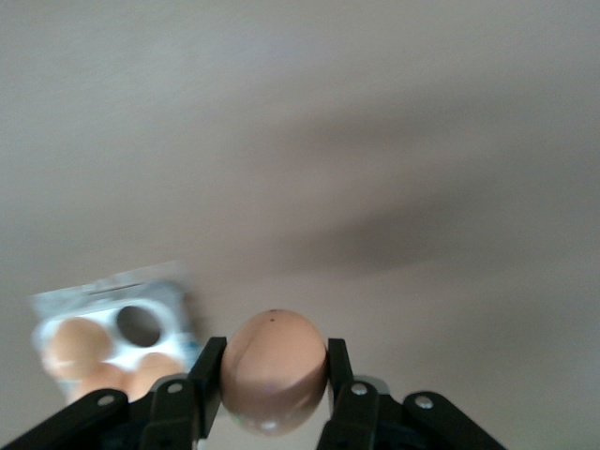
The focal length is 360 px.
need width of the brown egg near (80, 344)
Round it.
0.04 m.
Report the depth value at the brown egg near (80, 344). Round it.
0.27 m.
